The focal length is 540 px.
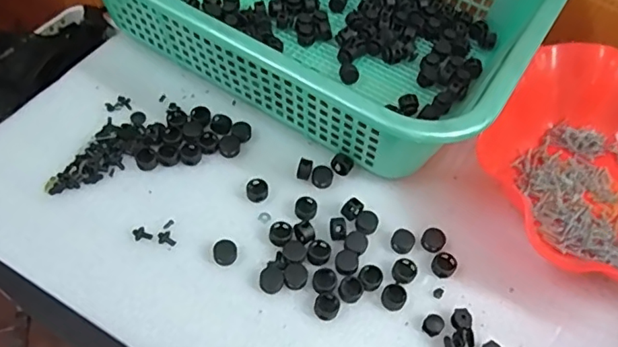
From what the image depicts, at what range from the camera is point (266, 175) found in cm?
43.5

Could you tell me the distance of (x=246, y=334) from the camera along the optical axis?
0.363 m

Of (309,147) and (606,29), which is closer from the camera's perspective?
(309,147)

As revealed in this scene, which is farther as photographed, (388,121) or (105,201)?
(105,201)

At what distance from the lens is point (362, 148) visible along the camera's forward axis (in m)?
0.411

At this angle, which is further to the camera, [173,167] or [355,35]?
[355,35]

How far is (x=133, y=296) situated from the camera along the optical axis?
14.73 inches

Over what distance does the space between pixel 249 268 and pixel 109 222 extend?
11.3cm

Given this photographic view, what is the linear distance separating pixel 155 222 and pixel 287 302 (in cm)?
11.6

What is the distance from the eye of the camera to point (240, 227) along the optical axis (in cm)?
40.8

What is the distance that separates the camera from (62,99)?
1.503 feet

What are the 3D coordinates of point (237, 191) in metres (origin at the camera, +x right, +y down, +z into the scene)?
(-0.056, 0.015, 0.426)

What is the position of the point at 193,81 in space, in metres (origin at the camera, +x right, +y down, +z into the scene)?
(-0.107, -0.085, 0.495)

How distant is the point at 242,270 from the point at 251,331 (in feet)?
0.148

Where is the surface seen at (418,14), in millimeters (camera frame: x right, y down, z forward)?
(111, -162, 547)

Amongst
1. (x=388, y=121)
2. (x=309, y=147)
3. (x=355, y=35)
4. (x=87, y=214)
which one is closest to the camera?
(x=388, y=121)

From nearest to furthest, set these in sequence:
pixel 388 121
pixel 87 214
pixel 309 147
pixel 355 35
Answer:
pixel 388 121
pixel 87 214
pixel 309 147
pixel 355 35

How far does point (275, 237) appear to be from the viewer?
1.319 ft

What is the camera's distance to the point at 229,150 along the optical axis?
0.444 m

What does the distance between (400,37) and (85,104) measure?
0.297 m

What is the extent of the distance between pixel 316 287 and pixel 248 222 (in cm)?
7.4

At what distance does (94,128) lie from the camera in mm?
446

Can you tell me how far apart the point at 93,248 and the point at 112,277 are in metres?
0.028
